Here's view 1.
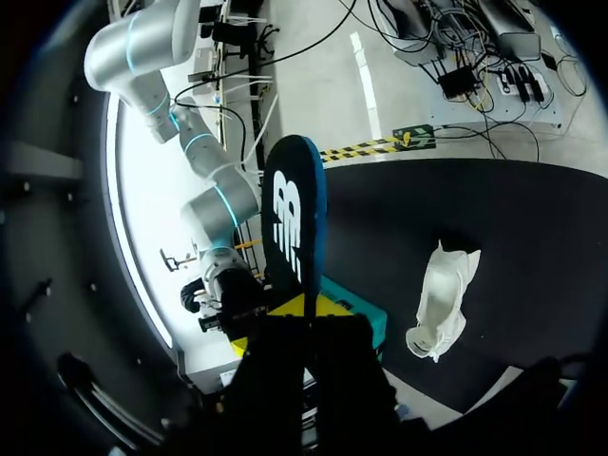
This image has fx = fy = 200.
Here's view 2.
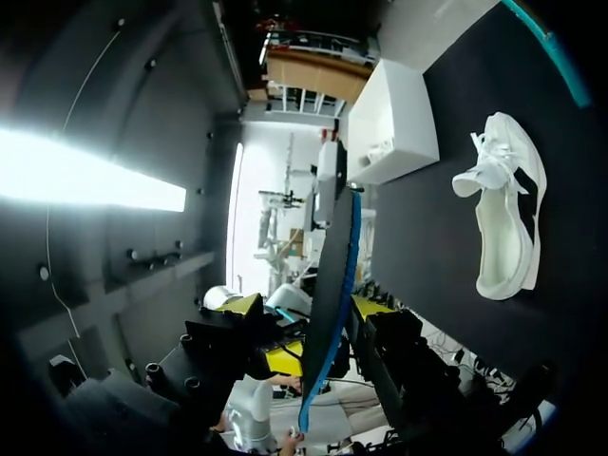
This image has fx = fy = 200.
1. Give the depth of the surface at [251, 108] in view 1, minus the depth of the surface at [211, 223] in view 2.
-199 cm
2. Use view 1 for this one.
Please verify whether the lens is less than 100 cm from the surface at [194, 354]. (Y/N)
N
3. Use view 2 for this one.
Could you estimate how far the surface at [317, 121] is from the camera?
approximately 495 cm
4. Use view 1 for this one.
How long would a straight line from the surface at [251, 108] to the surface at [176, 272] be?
approximately 290 cm
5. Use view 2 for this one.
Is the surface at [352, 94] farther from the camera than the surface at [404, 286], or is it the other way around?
the surface at [352, 94]
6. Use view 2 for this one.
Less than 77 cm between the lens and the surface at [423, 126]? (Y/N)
Y
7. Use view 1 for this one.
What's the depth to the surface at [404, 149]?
approximately 110 cm
